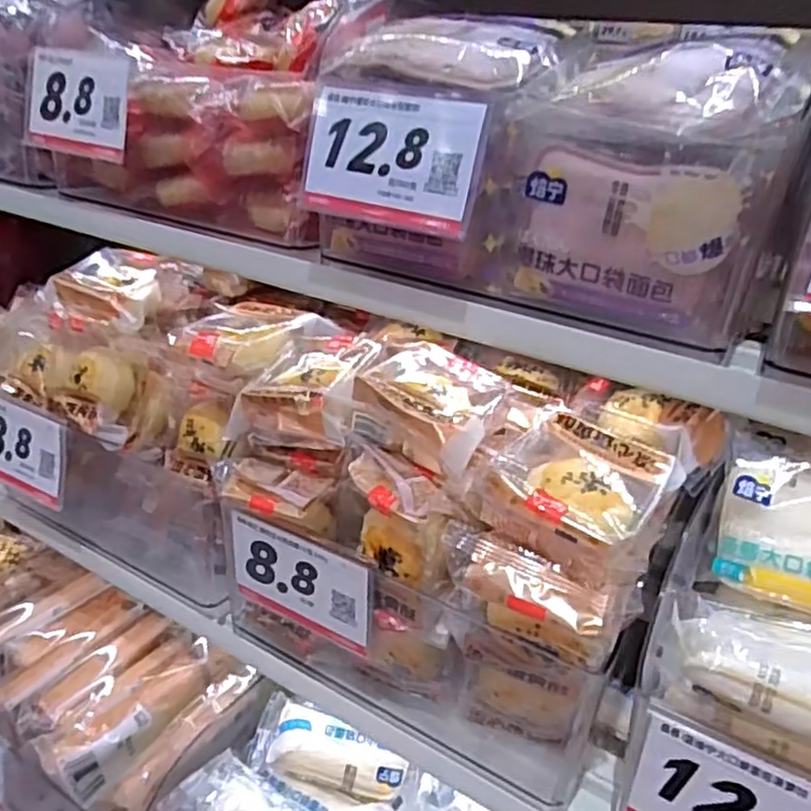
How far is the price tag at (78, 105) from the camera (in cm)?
45.8
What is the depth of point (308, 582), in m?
0.391
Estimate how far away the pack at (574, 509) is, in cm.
32.3
